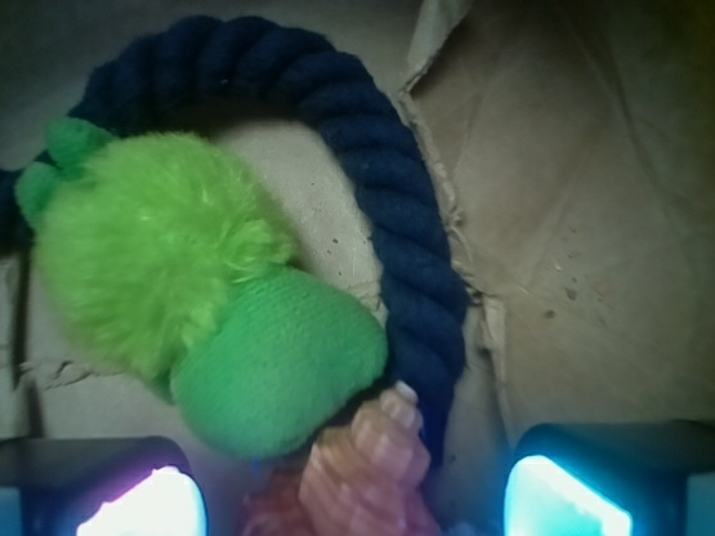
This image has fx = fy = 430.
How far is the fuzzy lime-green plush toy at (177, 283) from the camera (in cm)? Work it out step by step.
Actual size ≈ 4.0 cm
Edges: (91, 356), (274, 202)
Apparent size = √((274 − 91)² + (356 − 202)²) = 239 px
Depth = focal length × actual size / apparent size = 430 × 4.0 / 239 = 7.2 cm
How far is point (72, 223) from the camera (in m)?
0.066
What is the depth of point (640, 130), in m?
0.093
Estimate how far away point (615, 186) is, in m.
0.095
